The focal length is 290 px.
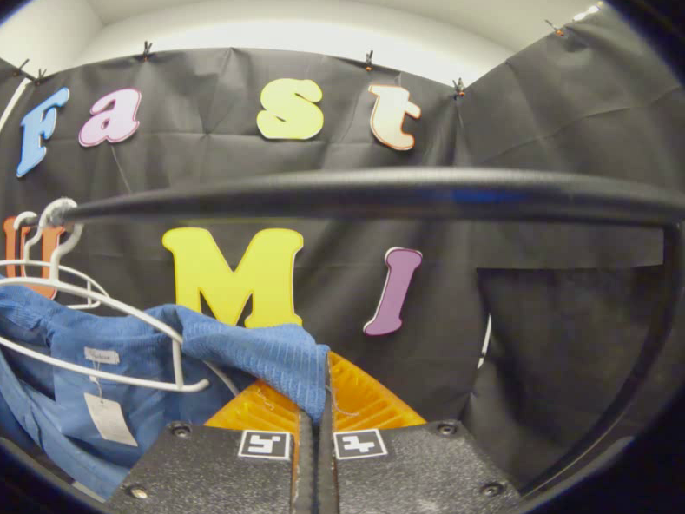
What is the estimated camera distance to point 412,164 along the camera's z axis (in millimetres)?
804

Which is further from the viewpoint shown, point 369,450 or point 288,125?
point 288,125

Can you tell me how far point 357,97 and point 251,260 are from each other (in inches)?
27.12

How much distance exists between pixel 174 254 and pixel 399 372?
2.293ft

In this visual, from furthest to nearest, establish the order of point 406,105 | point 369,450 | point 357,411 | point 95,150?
point 406,105
point 95,150
point 357,411
point 369,450

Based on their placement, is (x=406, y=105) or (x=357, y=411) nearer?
(x=357, y=411)

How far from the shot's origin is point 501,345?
2.240 ft

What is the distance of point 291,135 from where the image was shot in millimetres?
699

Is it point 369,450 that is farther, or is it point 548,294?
point 548,294

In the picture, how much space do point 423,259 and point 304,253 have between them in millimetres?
334

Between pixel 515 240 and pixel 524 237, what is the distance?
33mm

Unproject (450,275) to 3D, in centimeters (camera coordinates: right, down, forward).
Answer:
(31.4, 6.3, 77.0)

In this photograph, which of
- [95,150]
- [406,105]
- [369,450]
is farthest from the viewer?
[406,105]

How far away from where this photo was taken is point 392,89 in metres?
0.84

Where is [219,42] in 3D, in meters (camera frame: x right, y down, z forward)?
(-0.443, -0.929, 0.680)

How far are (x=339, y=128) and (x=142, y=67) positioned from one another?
787 mm

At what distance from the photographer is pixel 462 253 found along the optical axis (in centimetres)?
77.9

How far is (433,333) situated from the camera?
2.485ft

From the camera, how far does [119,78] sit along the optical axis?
0.53 meters

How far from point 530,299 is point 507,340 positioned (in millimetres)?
159

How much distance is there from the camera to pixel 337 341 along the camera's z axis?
0.69 metres

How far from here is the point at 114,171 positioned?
1.725ft

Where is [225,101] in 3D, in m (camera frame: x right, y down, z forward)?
(-0.337, -0.526, 0.655)
